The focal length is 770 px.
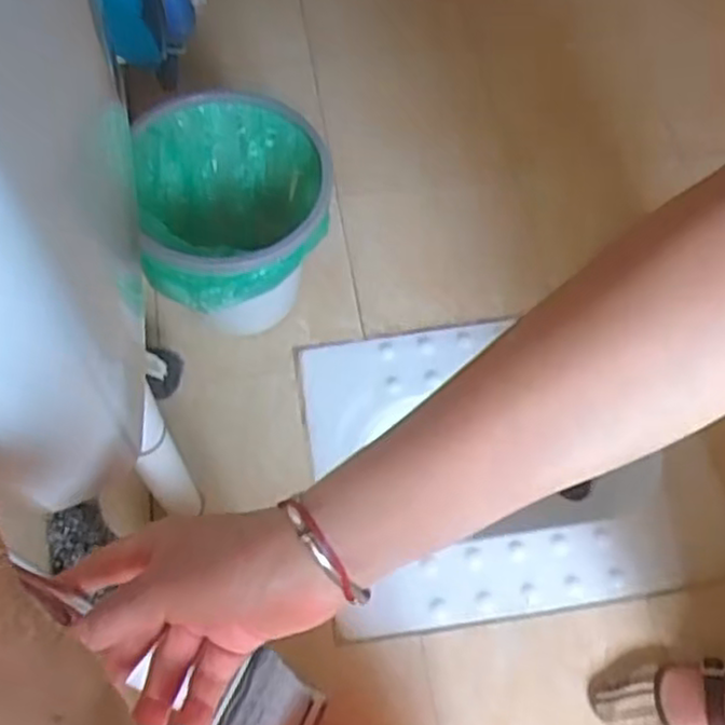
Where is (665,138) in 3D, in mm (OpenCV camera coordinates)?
(722, -534, 1835)

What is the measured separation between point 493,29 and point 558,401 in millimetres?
1739

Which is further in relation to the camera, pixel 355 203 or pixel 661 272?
pixel 355 203

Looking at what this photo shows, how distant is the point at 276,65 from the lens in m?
1.38

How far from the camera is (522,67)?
73.50 inches

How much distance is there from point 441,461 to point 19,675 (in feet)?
0.53

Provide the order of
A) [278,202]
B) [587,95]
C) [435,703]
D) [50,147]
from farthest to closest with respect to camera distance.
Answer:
[587,95] > [278,202] > [435,703] > [50,147]

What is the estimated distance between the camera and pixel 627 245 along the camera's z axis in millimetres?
290

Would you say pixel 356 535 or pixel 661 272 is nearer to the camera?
pixel 661 272

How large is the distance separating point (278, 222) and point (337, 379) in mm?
237

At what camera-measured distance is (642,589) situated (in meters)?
1.00

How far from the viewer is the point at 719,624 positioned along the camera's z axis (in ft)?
3.28

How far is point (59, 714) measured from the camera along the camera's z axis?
0.21 metres

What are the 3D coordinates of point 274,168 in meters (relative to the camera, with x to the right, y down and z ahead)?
(-0.118, -0.260, 1.034)

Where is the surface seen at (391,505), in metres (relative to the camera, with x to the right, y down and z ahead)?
(0.011, 0.057, 0.305)

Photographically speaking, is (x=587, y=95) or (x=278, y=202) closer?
(x=278, y=202)

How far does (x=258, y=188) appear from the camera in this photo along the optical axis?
105.6 cm

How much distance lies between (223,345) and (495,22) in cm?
117.4

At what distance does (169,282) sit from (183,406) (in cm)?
22.1

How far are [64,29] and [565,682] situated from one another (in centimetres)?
89.9

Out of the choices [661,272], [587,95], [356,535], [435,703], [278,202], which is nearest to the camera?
[661,272]

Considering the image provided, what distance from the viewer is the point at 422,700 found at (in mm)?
930

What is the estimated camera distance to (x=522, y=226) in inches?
53.06
